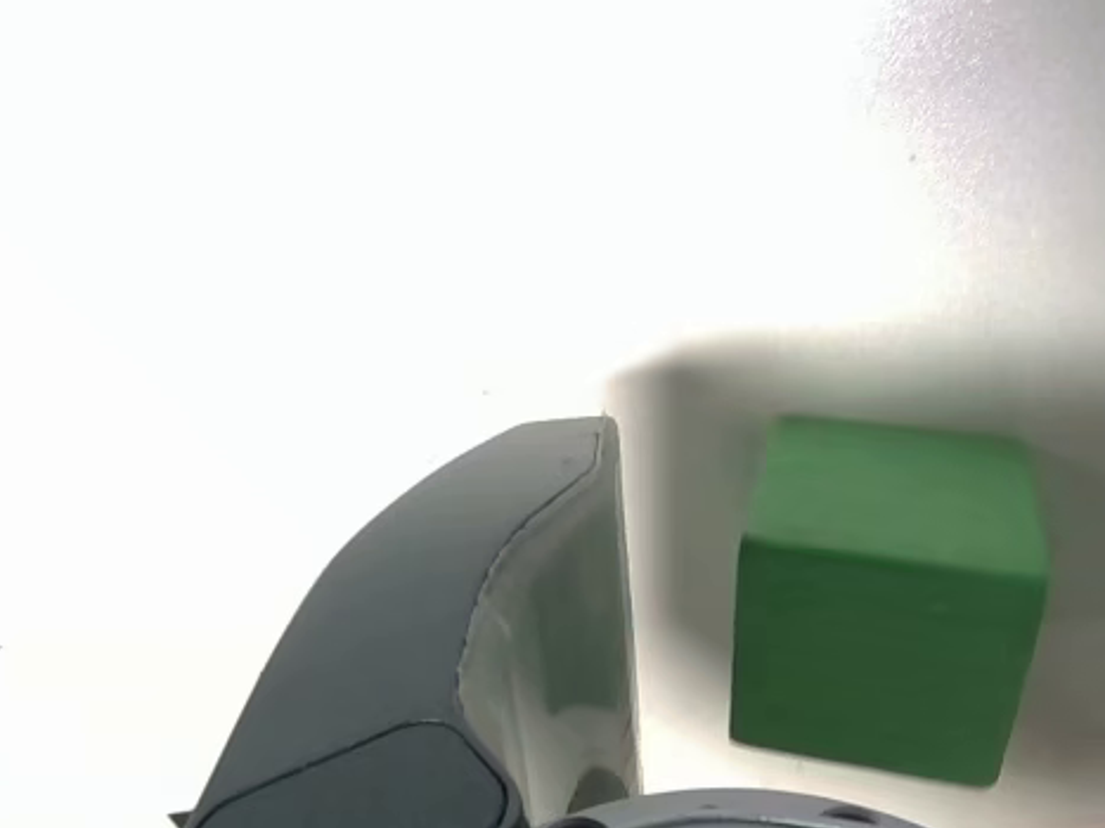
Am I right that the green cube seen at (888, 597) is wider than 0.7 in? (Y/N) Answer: Y
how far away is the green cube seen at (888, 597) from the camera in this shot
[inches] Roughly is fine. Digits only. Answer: 5
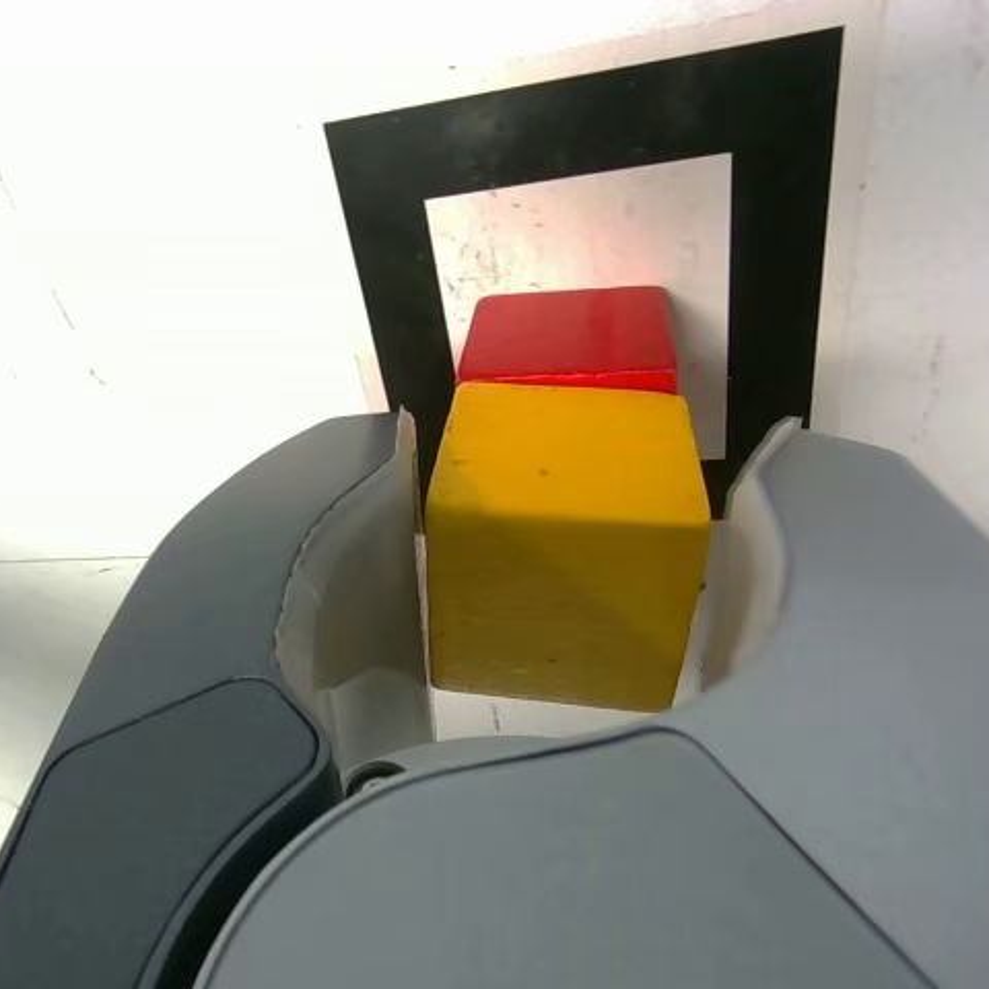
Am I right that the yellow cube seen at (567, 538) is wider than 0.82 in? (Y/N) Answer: Y
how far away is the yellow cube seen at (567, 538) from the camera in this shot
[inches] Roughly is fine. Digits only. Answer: 5
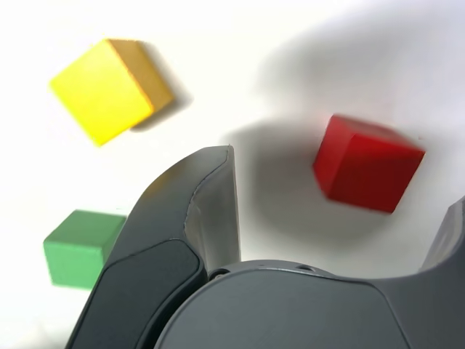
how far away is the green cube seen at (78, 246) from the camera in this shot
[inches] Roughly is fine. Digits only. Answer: 7
